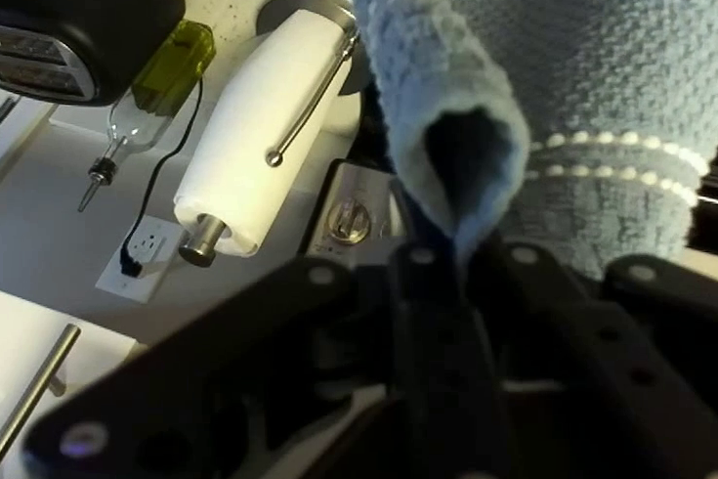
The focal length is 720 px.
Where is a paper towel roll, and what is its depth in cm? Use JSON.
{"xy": [232, 188], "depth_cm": 73.5}
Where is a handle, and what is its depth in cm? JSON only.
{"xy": [275, 153], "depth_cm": 75.6}
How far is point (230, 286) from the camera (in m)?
0.914
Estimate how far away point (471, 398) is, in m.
0.085
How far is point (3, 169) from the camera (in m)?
1.071
